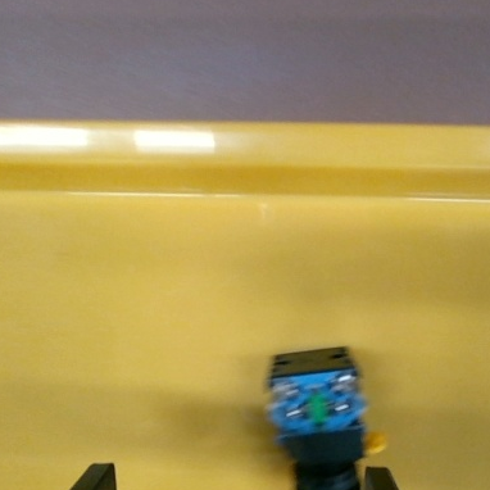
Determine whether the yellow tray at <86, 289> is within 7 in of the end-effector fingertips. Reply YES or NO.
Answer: YES
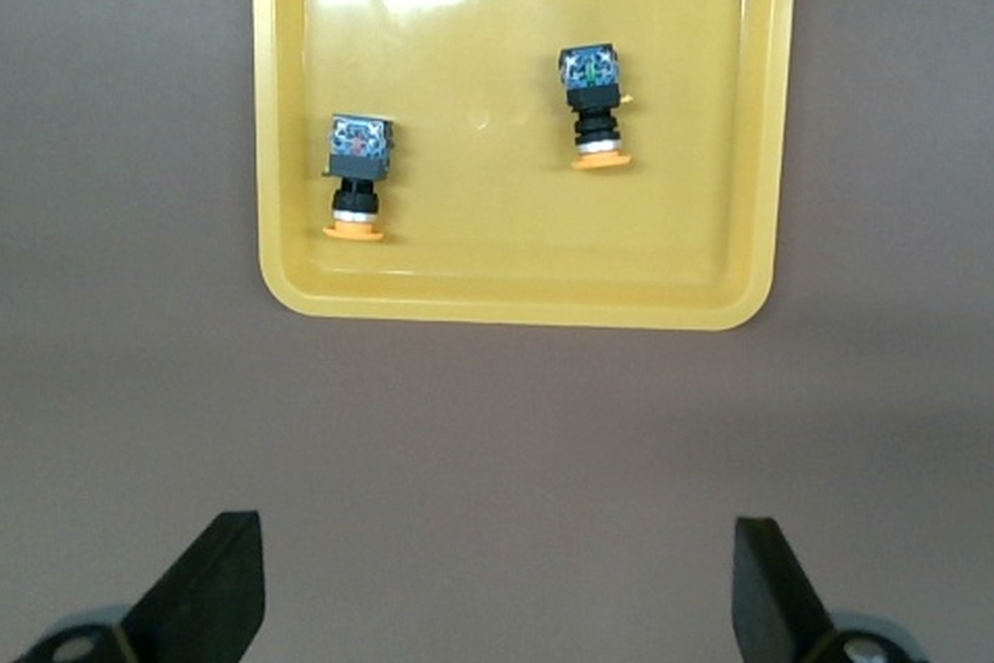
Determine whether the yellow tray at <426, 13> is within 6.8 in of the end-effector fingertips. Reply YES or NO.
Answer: NO
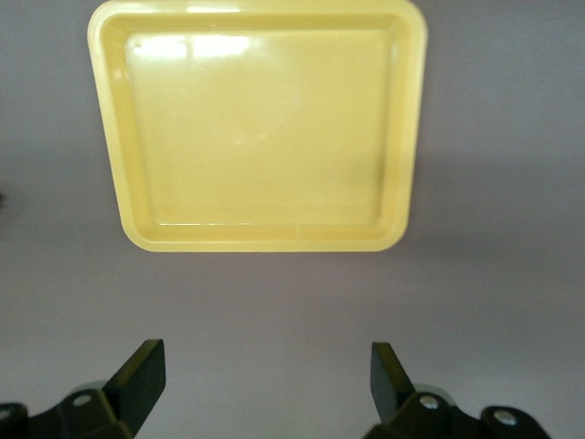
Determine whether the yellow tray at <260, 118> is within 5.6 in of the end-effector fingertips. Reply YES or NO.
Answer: NO
